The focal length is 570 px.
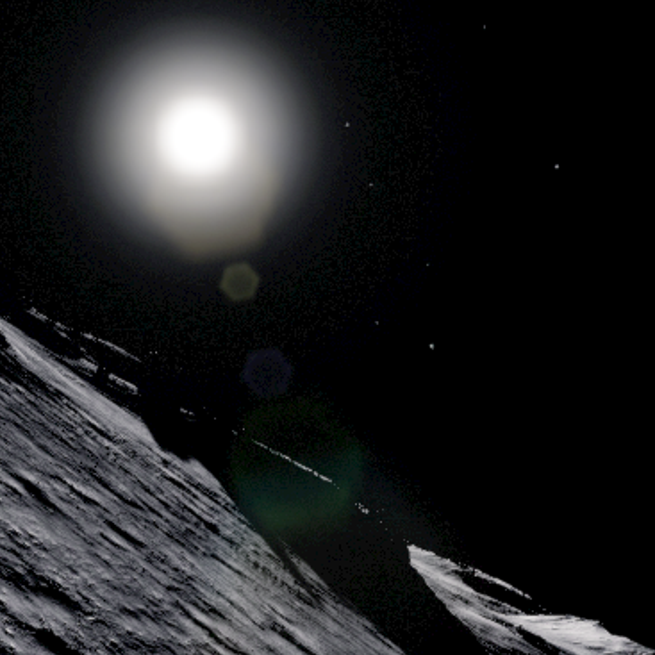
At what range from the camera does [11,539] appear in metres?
7.12

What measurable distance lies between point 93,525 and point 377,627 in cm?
1373

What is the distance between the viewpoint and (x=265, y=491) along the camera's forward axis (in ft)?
109

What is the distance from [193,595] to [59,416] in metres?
9.12

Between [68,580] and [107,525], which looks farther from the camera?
[107,525]

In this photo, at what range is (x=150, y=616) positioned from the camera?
7.97 m

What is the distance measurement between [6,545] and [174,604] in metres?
3.18

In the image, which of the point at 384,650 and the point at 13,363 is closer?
the point at 384,650

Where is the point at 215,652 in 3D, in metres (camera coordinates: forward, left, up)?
(8.40, 1.74, -4.87)

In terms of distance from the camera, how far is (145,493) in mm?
15063

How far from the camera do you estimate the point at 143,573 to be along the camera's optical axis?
9.35 meters

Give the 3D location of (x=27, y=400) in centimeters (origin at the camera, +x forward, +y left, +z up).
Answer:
(1574, 889, -220)

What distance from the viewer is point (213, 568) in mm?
12718

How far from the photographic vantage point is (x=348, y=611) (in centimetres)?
1946

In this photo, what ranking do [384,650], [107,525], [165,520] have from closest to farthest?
1. [107,525]
2. [165,520]
3. [384,650]

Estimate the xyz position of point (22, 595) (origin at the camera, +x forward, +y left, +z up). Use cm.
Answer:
(608, 349, -306)

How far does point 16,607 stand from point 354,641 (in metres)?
11.9

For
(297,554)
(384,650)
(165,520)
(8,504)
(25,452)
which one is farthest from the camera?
(297,554)

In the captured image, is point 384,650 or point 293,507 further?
point 293,507

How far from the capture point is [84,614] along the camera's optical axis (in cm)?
667

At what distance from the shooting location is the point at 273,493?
3384cm

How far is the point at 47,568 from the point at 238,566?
8117mm

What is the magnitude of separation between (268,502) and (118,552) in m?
23.8
